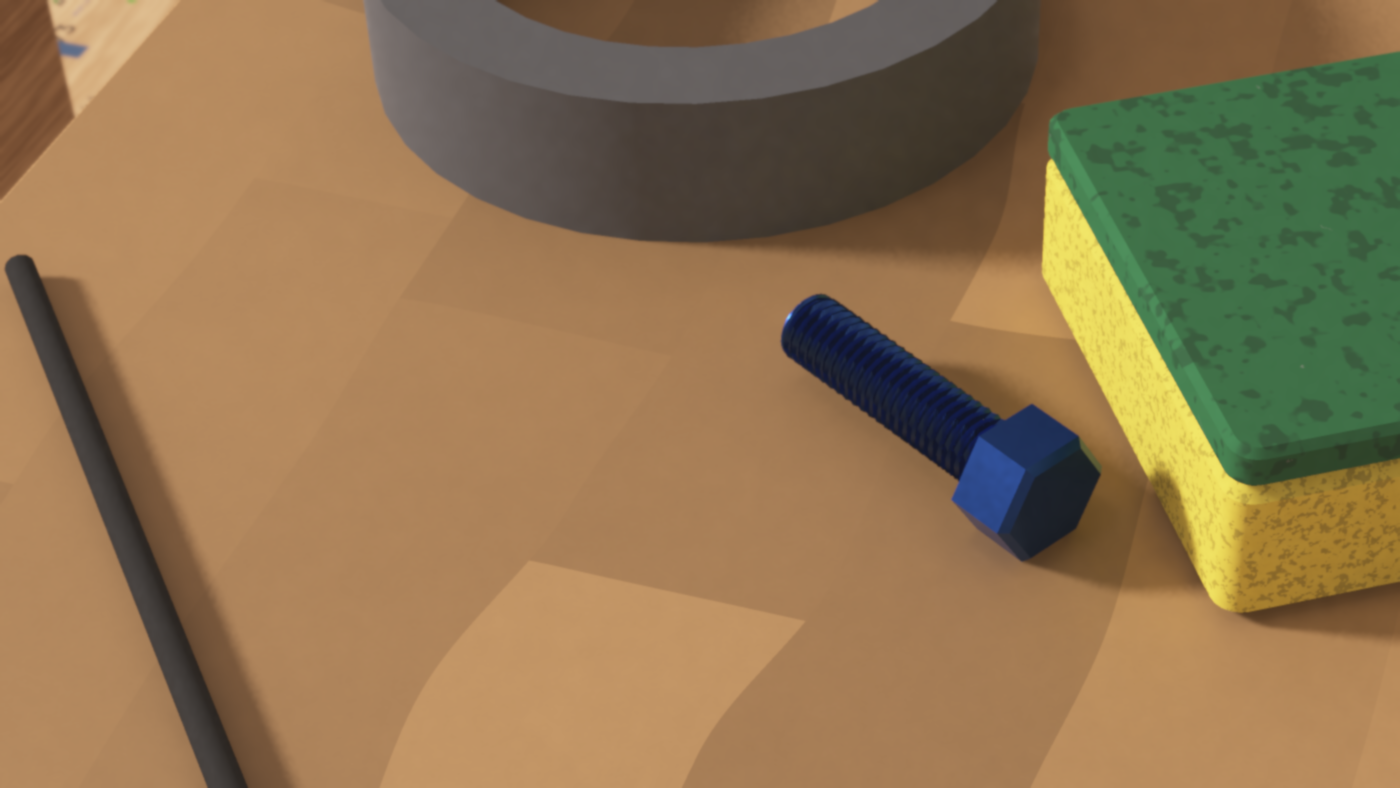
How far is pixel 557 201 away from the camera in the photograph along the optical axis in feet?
1.319

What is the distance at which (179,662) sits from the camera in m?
0.338

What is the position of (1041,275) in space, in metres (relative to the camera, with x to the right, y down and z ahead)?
(0.047, -0.016, 0.392)

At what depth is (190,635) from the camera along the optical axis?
347 mm

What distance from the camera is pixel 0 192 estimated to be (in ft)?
3.070

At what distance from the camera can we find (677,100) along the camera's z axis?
386mm

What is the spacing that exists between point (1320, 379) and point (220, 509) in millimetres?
139

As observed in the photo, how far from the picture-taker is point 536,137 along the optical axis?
39.6 centimetres

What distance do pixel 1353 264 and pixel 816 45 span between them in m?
0.086

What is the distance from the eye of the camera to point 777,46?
39.5 cm

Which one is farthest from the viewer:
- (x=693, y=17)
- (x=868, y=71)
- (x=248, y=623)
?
(x=693, y=17)

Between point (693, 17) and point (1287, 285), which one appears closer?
point (1287, 285)

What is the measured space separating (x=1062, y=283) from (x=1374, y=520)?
0.207ft

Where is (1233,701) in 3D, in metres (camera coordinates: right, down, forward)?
(0.062, 0.036, 0.331)

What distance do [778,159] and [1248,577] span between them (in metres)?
0.096

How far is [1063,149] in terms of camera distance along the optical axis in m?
0.369

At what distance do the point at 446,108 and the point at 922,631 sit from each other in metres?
0.113

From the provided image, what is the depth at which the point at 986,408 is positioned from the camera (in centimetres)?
35.5

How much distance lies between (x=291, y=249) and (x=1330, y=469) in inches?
6.11

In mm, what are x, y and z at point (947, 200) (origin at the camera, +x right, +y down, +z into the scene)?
(36, -28, 406)

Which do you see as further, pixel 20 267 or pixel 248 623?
pixel 20 267

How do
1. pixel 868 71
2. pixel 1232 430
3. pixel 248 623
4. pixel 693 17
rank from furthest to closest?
pixel 693 17, pixel 868 71, pixel 248 623, pixel 1232 430
